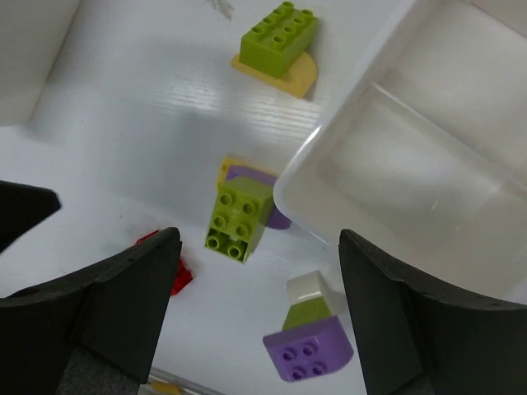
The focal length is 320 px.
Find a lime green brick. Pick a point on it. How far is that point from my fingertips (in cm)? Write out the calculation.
Where the fingertips would meet: at (258, 236), depth ~ 14.9 cm
Lime green brick: at (275, 43), depth ~ 20.8 cm
Forward = object depth - fingertip depth = 20.8 - 14.9 = 5.9 cm
Right of the fingertips ~ 0.9 cm
Down from the fingertips ~ -11.7 cm
Straight-line distance = sqrt(forward**2 + right**2 + down**2) = sqrt(5.9**2 + 0.9**2 + (-11.7)**2) = 13.1 cm
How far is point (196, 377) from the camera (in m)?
0.356
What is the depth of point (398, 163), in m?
0.257
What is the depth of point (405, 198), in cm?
26.1
